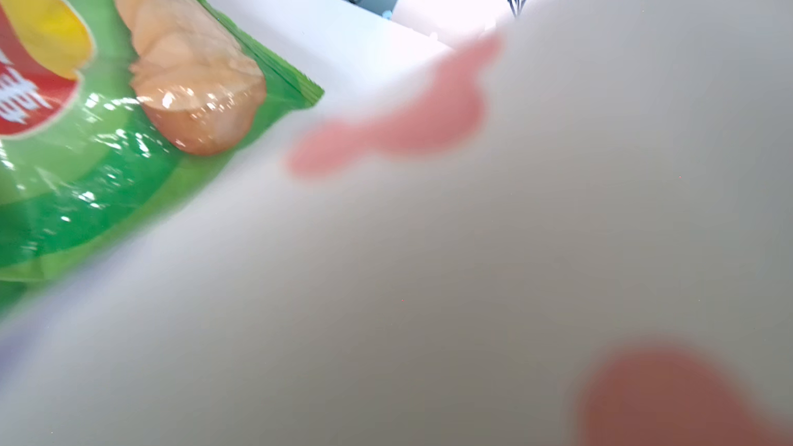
[request] how to center the jaws on the green packet? left or right, up or down, how much
Answer in centimetres. Roughly is fine. Answer in a sentence.
[reply] Relative to where the gripper currently aims, the green packet lies 12 centimetres left and 7 centimetres up.
[request] remaining gripper advance to the green packet? Answer in centimetres. Roughly is fine. Answer in a sentence.
[reply] In the gripper's forward direction, the gap from the tips to the green packet measures 8 centimetres.
